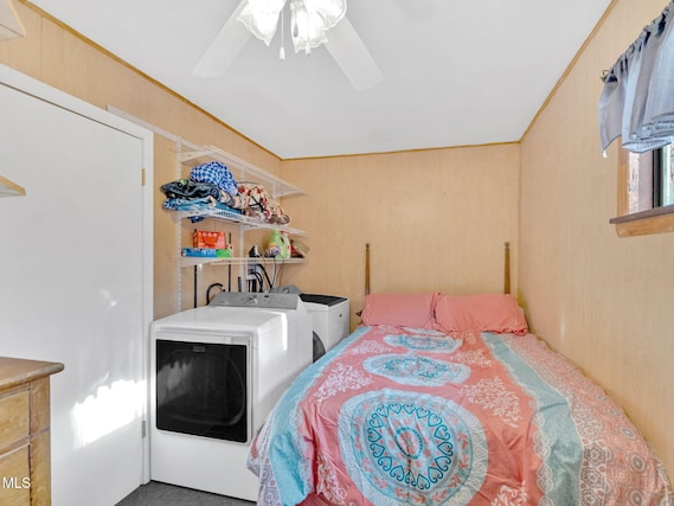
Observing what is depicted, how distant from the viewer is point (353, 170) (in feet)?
11.1

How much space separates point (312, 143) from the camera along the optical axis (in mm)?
3083

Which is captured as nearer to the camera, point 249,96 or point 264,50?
point 264,50

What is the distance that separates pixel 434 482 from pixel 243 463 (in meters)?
1.01

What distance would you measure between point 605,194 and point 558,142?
27.8 inches

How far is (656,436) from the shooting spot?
1.06 m

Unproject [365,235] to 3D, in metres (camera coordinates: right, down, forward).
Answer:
(0.30, -0.18, 3.33)

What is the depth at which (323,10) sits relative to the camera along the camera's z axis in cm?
106

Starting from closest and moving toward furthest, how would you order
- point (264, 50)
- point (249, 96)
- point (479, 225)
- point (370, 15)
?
point (370, 15) < point (264, 50) < point (249, 96) < point (479, 225)

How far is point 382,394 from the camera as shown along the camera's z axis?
1.36 metres

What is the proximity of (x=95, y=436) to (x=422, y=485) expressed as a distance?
4.83 ft

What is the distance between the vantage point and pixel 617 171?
1280 millimetres

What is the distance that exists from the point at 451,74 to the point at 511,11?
0.49 metres

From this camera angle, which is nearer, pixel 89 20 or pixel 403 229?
pixel 89 20

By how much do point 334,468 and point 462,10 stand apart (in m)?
1.94

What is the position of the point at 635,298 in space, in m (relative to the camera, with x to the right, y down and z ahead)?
(1.13, 0.17, 1.19)

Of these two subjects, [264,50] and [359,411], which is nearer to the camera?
[359,411]

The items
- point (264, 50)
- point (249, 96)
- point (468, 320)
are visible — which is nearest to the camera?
point (264, 50)

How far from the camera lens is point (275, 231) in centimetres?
298

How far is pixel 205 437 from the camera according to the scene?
1.70 metres

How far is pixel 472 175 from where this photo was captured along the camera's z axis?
303cm

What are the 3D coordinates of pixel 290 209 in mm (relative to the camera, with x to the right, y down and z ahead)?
(-506, -484, 3602)

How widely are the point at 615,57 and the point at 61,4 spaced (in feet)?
7.62
